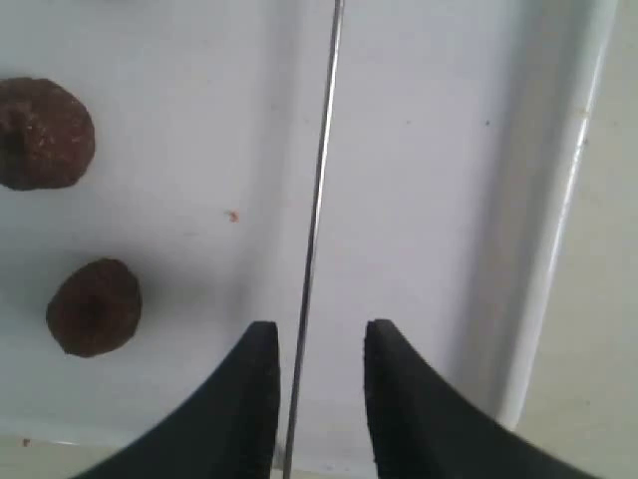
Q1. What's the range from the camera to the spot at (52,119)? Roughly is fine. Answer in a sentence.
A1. The camera is separated from the spot at (52,119) by 5 inches.

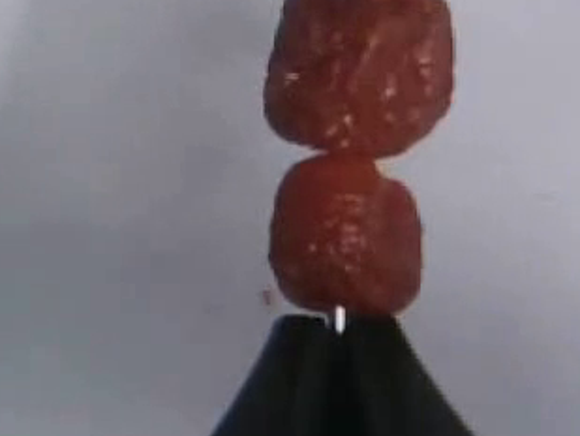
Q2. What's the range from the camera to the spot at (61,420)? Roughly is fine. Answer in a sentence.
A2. The camera is separated from the spot at (61,420) by 8 inches.

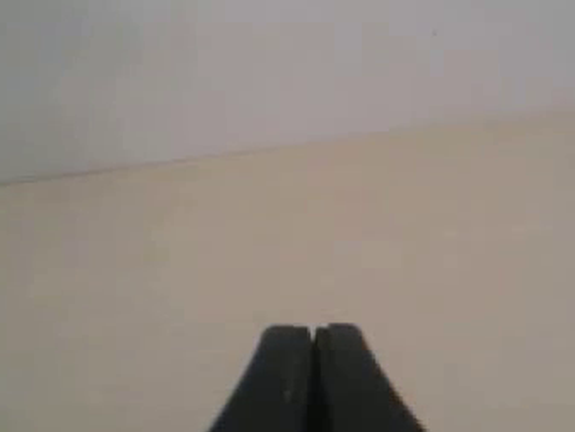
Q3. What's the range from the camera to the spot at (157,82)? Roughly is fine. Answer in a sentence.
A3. The camera is separated from the spot at (157,82) by 26 inches.

